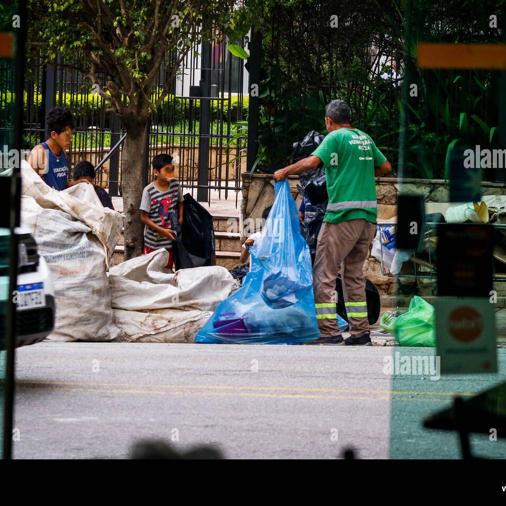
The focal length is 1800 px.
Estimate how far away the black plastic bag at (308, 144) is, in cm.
1654.7
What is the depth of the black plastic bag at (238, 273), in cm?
1717.2
